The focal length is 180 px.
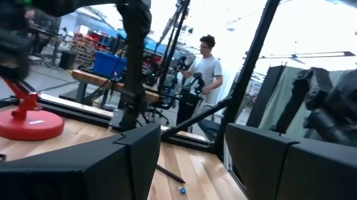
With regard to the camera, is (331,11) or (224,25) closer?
(331,11)

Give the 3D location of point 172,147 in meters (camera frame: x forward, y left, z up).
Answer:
(0.647, 0.025, -0.165)

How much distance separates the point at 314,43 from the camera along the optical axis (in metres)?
3.423

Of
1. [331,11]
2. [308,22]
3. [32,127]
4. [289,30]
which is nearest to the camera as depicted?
[32,127]

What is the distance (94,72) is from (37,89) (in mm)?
1885

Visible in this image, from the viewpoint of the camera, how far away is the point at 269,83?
292.4 centimetres

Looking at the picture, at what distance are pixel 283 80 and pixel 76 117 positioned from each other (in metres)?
2.855

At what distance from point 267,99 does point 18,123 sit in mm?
3030

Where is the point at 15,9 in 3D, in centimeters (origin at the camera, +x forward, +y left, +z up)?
(20.7, 18.9, 10.7)

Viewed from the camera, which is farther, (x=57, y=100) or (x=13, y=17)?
(x=57, y=100)

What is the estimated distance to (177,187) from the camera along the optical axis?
1.422 ft

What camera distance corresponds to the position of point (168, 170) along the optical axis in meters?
0.493

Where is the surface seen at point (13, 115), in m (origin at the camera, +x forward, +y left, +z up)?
(0.441, 0.411, -0.035)

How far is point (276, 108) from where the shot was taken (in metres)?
2.702

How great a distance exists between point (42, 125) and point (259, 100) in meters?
3.129

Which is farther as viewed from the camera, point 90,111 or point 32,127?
point 90,111

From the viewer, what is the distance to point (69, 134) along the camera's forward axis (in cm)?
51.0

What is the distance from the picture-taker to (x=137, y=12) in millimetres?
444

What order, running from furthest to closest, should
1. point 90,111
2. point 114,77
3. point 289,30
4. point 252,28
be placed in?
1. point 252,28
2. point 289,30
3. point 114,77
4. point 90,111

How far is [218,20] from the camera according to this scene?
4.166m

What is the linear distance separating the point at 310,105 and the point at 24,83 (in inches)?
26.09

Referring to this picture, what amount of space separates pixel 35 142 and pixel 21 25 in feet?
1.041

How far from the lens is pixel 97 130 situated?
1.923 feet
